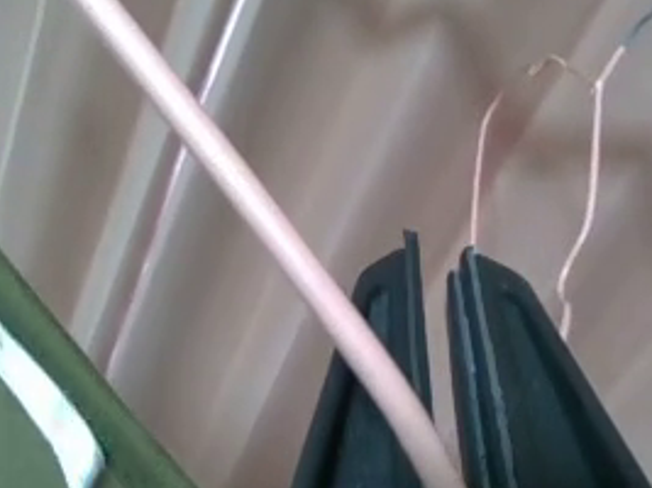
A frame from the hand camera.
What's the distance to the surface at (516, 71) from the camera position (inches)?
I'd say 25.2 in.
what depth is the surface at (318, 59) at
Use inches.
Its depth is about 28.4 in.
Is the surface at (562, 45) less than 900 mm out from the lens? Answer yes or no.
yes
